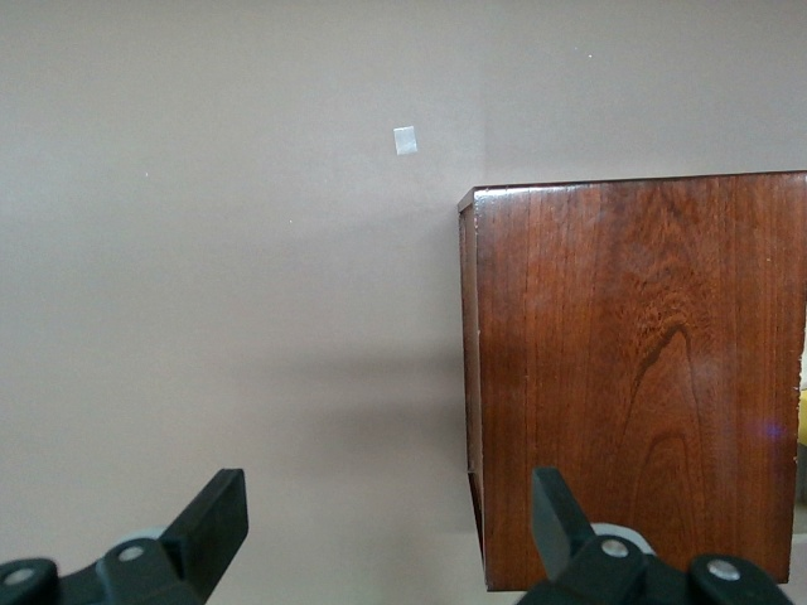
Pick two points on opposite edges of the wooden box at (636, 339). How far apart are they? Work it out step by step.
Physical span ≈ 29.1 cm
Endpoints: (632, 181), (643, 533)
Apparent span = sqrt((643 - 632)^2 + (533 - 181)^2) = 352 px
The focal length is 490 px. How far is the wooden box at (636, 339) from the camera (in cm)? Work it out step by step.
Distance = focal length * physical span / apparent span = 490 * 29.1 / 352 = 40.5 cm
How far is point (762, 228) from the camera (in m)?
0.369
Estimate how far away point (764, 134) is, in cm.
55.3
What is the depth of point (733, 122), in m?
0.553
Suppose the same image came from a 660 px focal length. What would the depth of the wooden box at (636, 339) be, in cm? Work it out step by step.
Distance = focal length * physical span / apparent span = 660 * 29.1 / 352 = 54.6 cm
